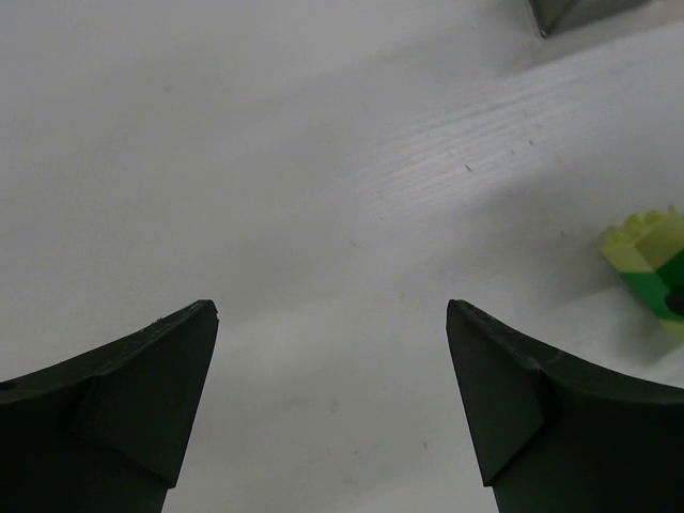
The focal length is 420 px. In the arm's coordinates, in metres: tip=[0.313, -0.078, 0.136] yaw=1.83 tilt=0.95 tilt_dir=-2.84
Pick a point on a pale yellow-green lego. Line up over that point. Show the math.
Pale yellow-green lego: at (637, 246)
Where the gripper would land: (348, 298)
Error right in the image ~ 0.165 m
Error up in the image ~ 0.029 m
Image right, in the arm's axes = (cos(yaw), sin(yaw)) = (cos(1.83), sin(1.83)) = (-0.256, 0.967)
Image up, in the arm's axes = (-sin(yaw), cos(yaw)) = (-0.967, -0.256)
Move = error right * image right + error up * image up = 0.165 * (-0.256, 0.967) + 0.029 * (-0.967, -0.256) = (-0.070, 0.152) m
New position = tip + move = (0.313, -0.078) + (-0.070, 0.152) = (0.243, 0.074) m
Length of the move = sqrt((-0.070)**2 + 0.152**2) = 0.167 m
Lined up before moving (within 0.02 m)? 0.167 >= 0.02, so no
